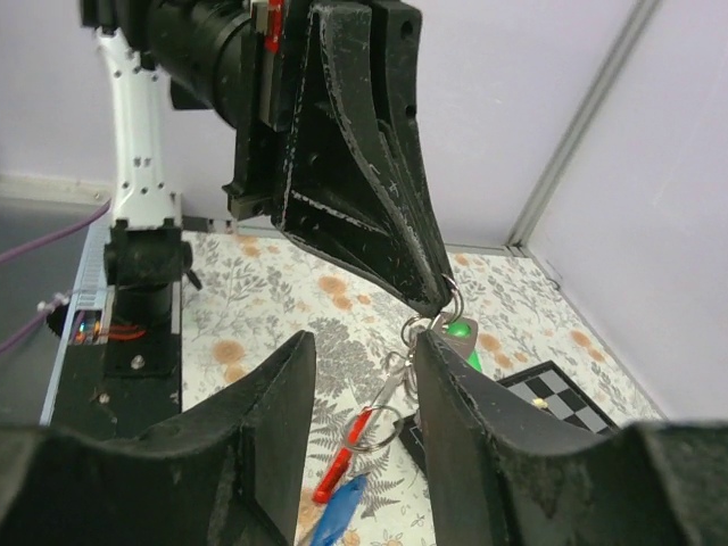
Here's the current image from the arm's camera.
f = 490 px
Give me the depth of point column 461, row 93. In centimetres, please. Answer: 87.5 centimetres.
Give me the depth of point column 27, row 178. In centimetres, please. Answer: 76.2 centimetres.
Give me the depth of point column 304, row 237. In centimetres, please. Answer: 22.4 centimetres.
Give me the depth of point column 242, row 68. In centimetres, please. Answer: 19.0 centimetres.
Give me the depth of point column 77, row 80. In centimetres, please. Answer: 70.6 centimetres.
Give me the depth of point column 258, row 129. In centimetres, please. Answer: 20.3 centimetres.
